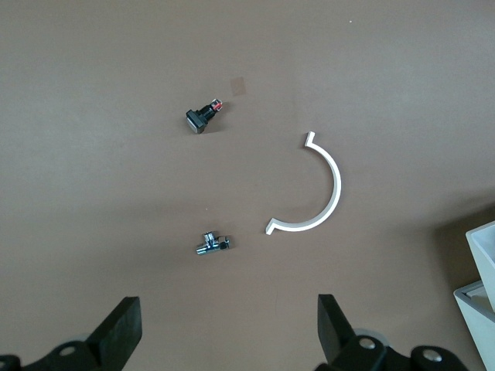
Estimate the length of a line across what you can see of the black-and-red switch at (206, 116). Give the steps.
Real size ≈ 5.9 cm
Edges: (188, 124), (219, 111)
Size in pixels = √((219 − 188)² + (124 − 111)²) = 34 px
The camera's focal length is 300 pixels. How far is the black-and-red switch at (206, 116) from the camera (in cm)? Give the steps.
Distance = focal length × real size ÷ size in pixels = 300 × 5.9 ÷ 34 = 52.1 cm
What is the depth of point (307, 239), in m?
0.55
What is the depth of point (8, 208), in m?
0.56
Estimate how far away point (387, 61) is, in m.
0.51
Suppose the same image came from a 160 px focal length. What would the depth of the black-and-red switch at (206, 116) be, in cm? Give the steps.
Distance = focal length × real size ÷ size in pixels = 160 × 5.9 ÷ 34 = 27.8 cm
